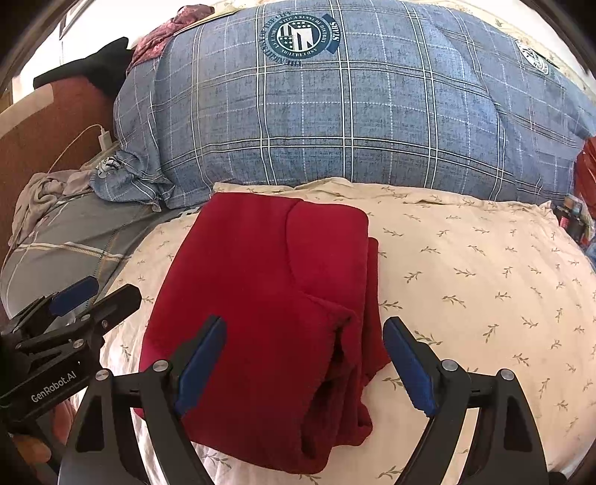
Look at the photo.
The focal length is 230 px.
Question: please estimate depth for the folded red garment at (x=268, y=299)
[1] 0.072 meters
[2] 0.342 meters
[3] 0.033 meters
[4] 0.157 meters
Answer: [4] 0.157 meters

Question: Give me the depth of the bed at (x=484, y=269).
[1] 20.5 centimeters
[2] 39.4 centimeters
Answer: [1] 20.5 centimeters

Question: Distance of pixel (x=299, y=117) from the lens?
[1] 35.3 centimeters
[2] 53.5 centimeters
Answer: [1] 35.3 centimeters

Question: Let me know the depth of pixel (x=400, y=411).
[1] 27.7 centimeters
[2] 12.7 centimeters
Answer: [2] 12.7 centimeters

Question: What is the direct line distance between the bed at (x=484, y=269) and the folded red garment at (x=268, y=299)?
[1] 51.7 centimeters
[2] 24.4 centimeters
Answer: [2] 24.4 centimeters

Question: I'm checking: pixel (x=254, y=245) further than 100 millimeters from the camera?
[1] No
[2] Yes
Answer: [2] Yes

